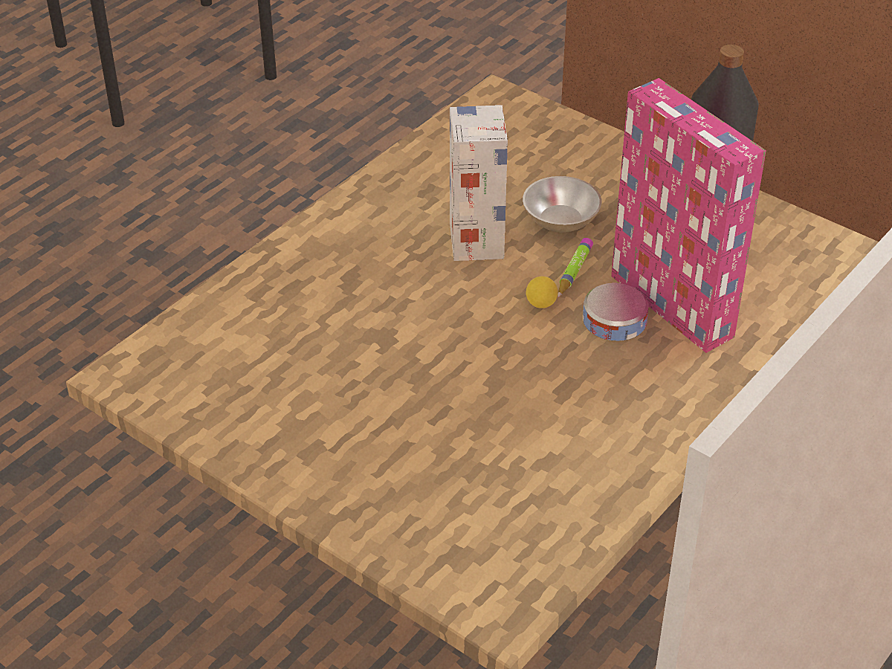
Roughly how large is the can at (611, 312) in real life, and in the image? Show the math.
True span ≈ 8.4 cm
Opposite edges: (583, 312), (647, 312)
Apparent span = 647 − 583 = 64 px
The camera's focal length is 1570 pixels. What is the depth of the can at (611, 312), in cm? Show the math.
Depth = focal length × true span ÷ apparent span = 1570 × 8.4 ÷ 64 = 206.1 cm
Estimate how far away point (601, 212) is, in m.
2.257
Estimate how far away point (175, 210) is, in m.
3.312
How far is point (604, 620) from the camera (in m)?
2.528
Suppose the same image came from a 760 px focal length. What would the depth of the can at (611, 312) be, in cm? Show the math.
Depth = focal length × true span ÷ apparent span = 760 × 8.4 ÷ 64 = 99.8 cm
